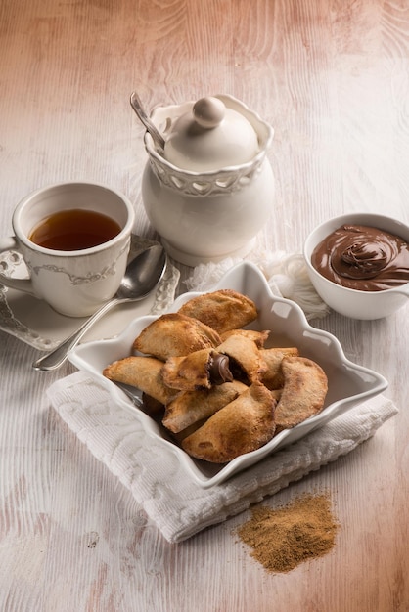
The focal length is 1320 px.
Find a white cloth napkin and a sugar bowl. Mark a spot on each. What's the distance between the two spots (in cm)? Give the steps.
White cloth napkin: at (171, 477), depth ~ 87.2 cm
Sugar bowl: at (208, 179), depth ~ 96.3 cm
Difference in the image plane ~ 20.8 cm
Depth difference = 96.3 - 87.2 = 9.1 cm
Straight-line distance = sqrt(difference in the image plane**2 + depth difference**2) = sqrt(20.8**2 + 9.1**2) = 22.7 cm
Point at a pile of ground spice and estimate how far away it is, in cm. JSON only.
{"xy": [291, 532], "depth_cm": 84.8}
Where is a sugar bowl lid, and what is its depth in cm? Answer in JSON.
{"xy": [210, 138], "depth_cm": 96.9}
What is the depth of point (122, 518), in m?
0.865
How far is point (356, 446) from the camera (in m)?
0.903
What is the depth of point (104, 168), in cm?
114.9
